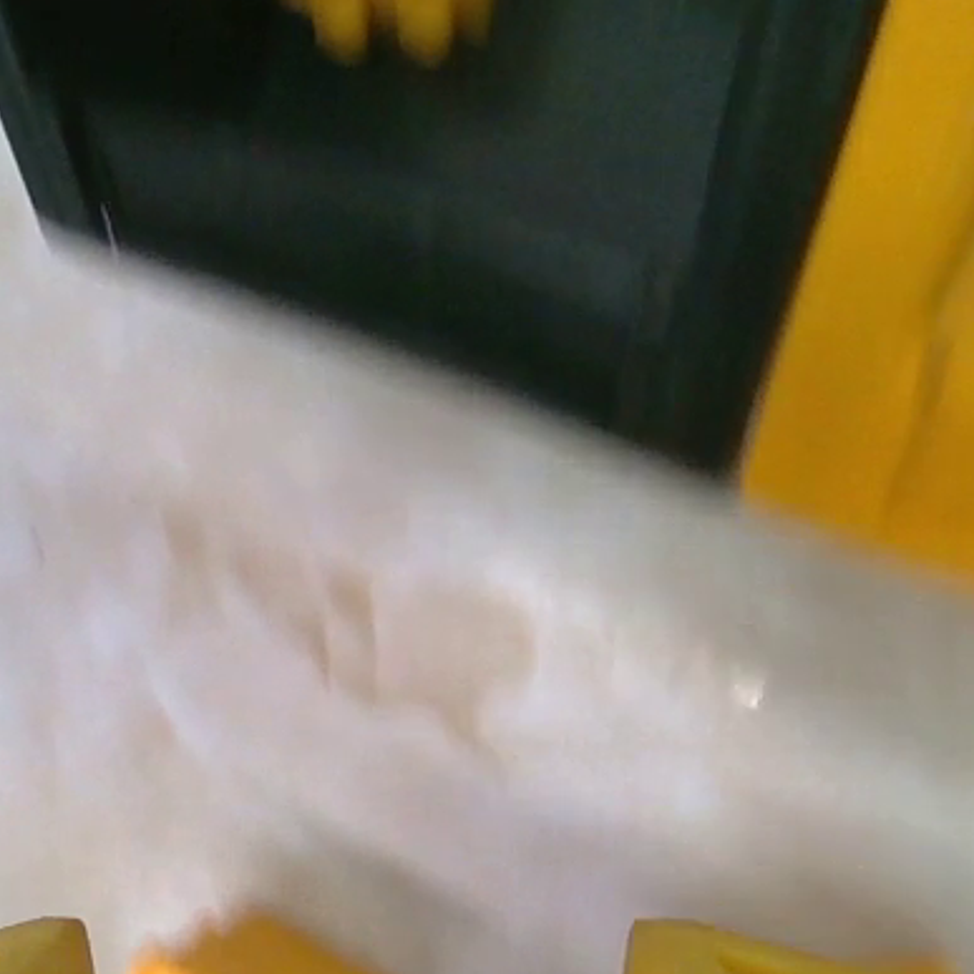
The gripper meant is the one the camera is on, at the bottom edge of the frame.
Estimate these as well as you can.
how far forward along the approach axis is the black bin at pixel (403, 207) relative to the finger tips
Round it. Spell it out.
Six centimetres

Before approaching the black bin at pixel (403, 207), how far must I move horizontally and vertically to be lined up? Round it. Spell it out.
Right by one centimetre / up by six centimetres

